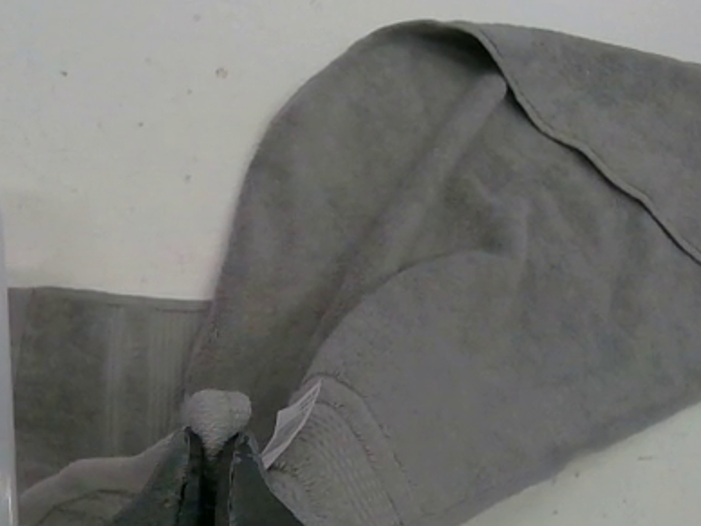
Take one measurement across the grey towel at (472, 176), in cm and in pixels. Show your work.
Real size ≈ 30.4 cm
Endpoints: (396, 27), (609, 441)
Size in pixels = √((609 - 396)² + (441 - 27)²) = 466 px
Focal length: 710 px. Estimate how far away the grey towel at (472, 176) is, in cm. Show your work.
Distance from the camera = focal length × real size / size in pixels = 710 × 30.4 / 466 = 46.3 cm
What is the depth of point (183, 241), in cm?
40.4
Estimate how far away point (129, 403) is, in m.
0.36
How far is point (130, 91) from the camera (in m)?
0.43
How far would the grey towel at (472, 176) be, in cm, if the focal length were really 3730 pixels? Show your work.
Distance from the camera = focal length × real size / size in pixels = 3730 × 30.4 / 466 = 243.3 cm
